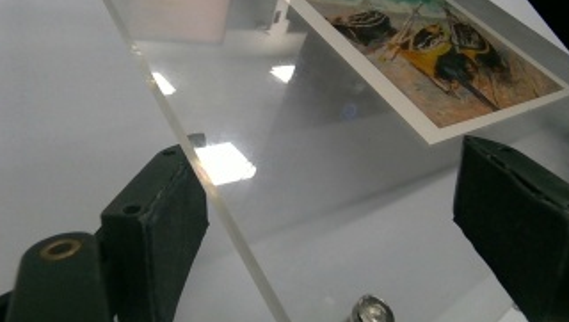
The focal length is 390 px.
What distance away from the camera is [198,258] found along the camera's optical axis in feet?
0.43

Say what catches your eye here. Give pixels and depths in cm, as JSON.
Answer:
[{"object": "metal stud", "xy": [370, 319], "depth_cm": 5.9}]

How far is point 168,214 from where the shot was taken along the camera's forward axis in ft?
0.23

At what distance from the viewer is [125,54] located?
0.15 meters

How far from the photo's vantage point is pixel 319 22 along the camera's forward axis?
171 millimetres

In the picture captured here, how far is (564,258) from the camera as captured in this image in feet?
0.22

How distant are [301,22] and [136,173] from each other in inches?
3.68

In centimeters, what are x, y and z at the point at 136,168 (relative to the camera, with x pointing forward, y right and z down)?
(13.5, -5.1, 0.2)

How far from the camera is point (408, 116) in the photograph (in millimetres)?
129

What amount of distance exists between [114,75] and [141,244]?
0.10 metres

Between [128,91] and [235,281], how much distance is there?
0.08m

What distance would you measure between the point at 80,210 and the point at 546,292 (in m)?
0.12

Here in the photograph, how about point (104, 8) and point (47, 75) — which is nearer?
point (47, 75)

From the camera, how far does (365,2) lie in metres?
0.20

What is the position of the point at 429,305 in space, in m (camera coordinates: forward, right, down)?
(0.167, 0.062, 0.062)

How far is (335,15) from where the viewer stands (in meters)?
0.18

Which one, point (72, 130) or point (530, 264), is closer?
point (530, 264)

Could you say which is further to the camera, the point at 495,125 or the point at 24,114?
the point at 495,125
